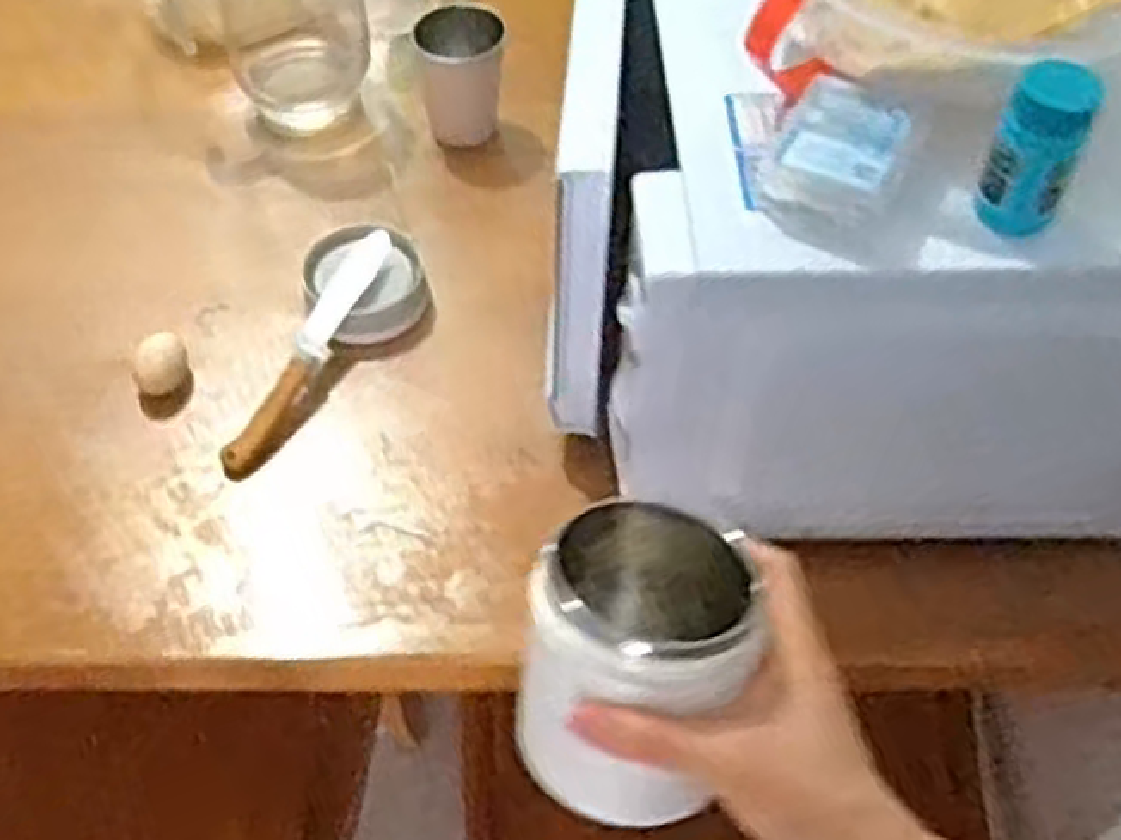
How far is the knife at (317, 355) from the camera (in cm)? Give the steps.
Opposite edges: (381, 227), (232, 482)
Real size across the view ≈ 21.7 cm
Apparent size = √((381 − 232)² + (482 − 227)²) = 295 px
Focal length ≈ 1280 px
Distance from the camera = focal length × real size ÷ apparent size = 1280 × 21.7 ÷ 295 = 94.2 cm
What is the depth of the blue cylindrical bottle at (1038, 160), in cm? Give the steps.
Opposite edges: (1072, 60), (1000, 237)
Real size across the view ≈ 9.4 cm
Apparent size = √((1072 − 1000)² + (237 − 60)²) = 191 px
Distance from the camera = focal length × real size ÷ apparent size = 1280 × 9.4 ÷ 191 = 63.0 cm
